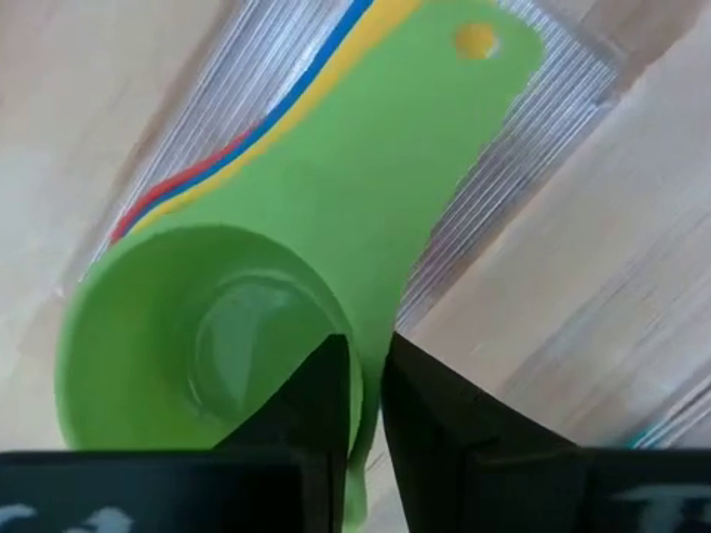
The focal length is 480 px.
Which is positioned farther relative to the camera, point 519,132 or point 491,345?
point 491,345

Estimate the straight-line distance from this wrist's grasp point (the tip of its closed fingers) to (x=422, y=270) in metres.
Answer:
0.082

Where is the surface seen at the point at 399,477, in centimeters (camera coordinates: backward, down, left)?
(-8.9, 3.9, -0.8)

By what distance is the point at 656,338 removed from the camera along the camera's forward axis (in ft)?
0.613

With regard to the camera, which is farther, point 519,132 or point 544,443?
point 519,132

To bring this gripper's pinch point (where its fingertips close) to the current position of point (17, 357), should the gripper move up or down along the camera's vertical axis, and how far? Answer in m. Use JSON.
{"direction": "down", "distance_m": 0.022}

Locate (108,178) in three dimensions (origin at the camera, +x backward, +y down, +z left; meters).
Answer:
(-0.184, -0.035, 0.099)

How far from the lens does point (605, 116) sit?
0.168 meters

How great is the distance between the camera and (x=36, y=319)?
0.666ft

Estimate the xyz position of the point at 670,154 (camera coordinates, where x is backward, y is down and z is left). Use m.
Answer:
(-0.170, -0.038, -0.106)

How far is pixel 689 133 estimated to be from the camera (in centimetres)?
16.8

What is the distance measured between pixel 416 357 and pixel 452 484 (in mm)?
30

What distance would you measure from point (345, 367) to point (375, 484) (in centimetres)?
15.0

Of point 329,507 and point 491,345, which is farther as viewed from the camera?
point 491,345

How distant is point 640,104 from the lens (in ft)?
0.547

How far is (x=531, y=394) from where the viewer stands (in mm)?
196

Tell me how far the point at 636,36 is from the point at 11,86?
22.6cm

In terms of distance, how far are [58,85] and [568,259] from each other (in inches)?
8.01

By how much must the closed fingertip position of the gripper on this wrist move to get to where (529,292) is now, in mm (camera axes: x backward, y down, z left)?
(-76, -11, -63)

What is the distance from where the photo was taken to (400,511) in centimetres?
21.6

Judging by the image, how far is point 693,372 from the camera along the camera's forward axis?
0.621ft

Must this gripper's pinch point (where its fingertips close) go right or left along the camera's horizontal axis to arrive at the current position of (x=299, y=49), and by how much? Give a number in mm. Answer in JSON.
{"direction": "left", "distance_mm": 21}

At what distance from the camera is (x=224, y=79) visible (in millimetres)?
172

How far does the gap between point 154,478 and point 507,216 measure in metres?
0.164

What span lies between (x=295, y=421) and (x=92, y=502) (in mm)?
33
